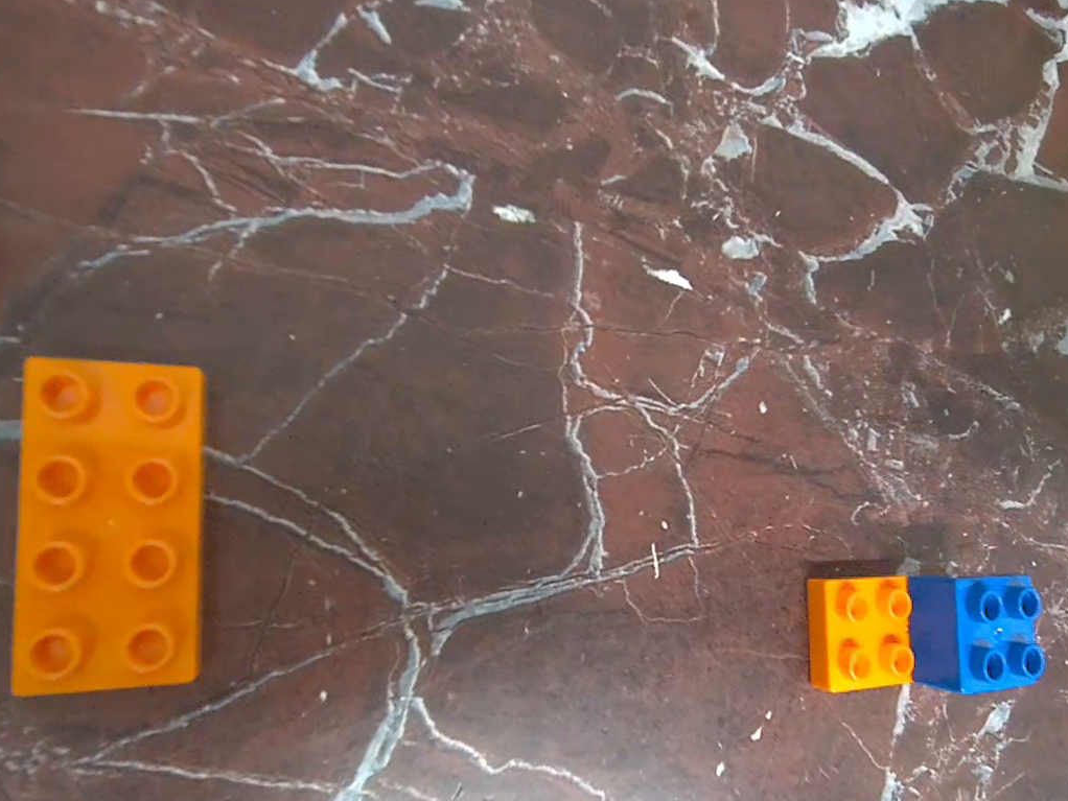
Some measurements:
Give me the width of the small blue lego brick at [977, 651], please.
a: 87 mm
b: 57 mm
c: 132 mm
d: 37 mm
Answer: d: 37 mm
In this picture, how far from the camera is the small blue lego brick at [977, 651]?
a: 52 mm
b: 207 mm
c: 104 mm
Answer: b: 207 mm
